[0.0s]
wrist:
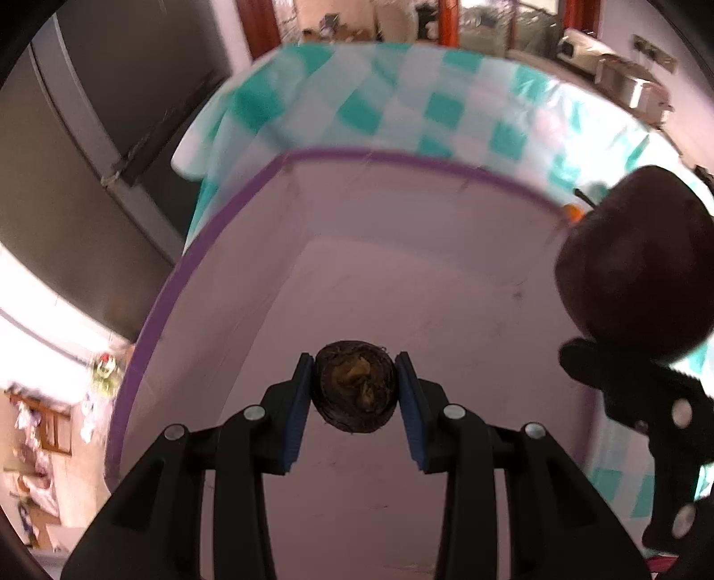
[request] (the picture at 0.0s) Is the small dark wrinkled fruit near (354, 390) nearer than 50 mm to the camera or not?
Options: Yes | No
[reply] No
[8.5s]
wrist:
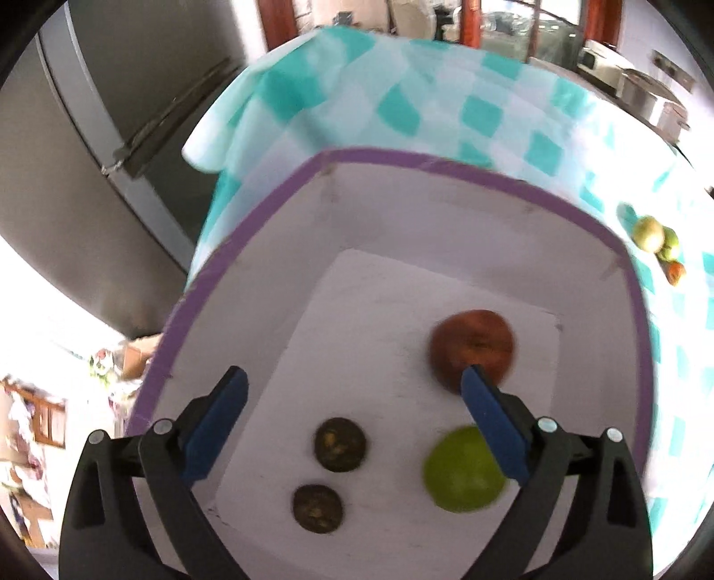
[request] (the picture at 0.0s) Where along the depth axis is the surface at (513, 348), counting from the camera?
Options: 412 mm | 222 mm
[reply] 222 mm
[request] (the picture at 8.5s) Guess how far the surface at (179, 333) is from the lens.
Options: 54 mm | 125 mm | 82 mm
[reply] 125 mm
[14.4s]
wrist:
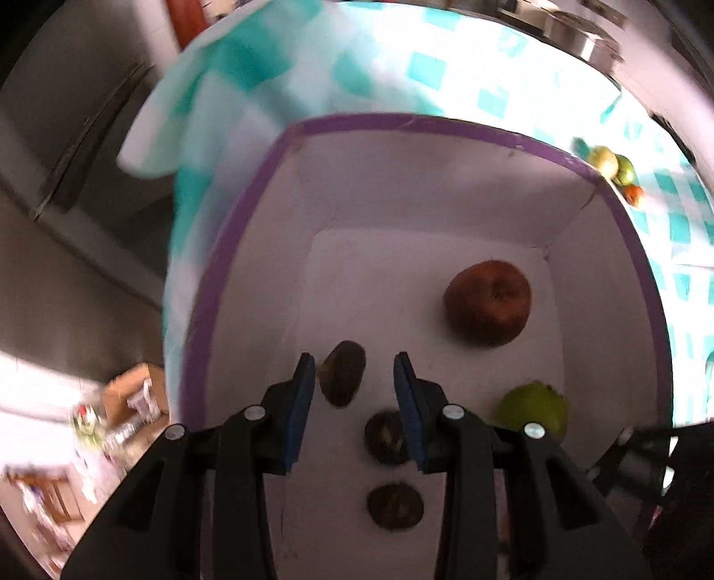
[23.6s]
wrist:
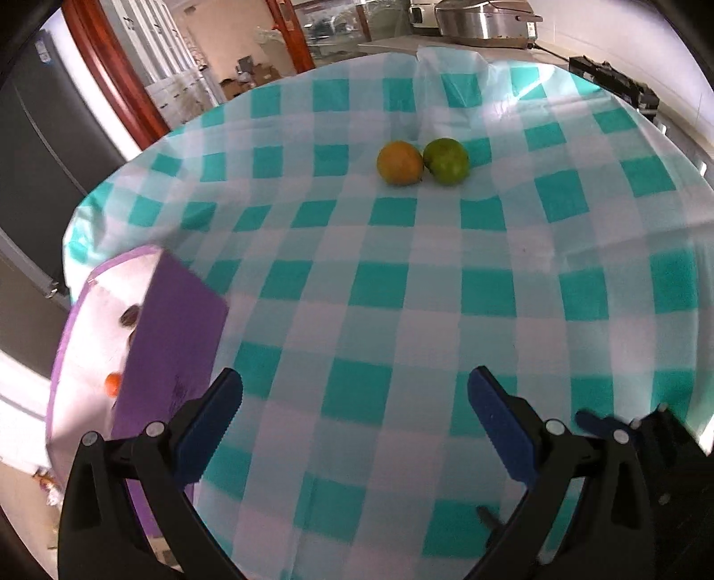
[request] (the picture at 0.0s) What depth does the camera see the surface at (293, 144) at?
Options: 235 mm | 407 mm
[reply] 235 mm
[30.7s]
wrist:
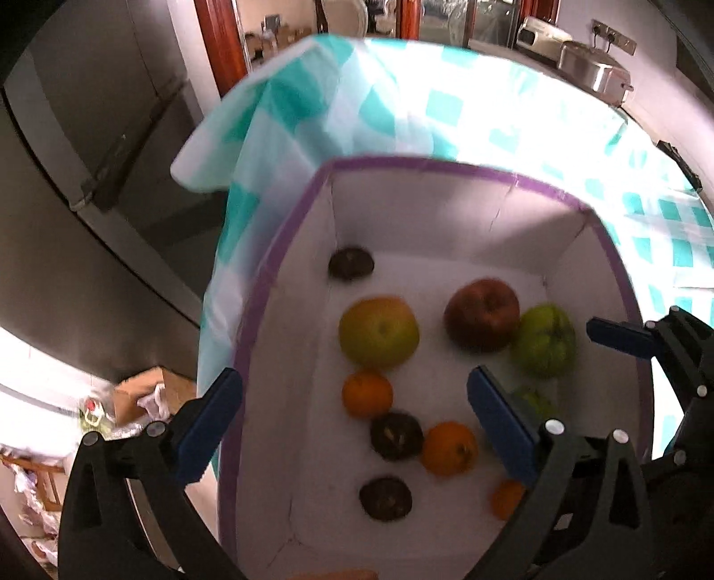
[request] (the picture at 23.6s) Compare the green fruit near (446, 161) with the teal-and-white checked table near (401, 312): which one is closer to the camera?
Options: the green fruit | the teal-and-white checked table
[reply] the teal-and-white checked table
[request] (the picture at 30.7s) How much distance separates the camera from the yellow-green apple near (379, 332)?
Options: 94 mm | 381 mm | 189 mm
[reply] 189 mm
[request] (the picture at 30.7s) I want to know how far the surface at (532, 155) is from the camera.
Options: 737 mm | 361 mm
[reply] 361 mm
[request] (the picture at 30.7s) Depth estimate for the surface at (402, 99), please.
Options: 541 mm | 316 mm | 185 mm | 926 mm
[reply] 316 mm
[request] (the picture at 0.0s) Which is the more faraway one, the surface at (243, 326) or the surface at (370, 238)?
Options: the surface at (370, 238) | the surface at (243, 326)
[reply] the surface at (370, 238)
